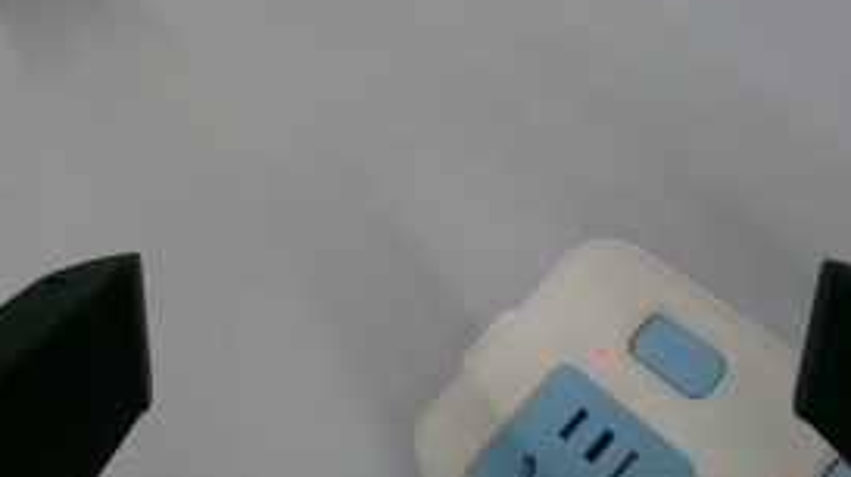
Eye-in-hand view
**When adding a border on one side to centre the power strip, which side gets the border, right or left?**
Right

**Which half of the picture would contain the power strip, right or left, after a flip that keeps the top and bottom edges where they are?**
Left

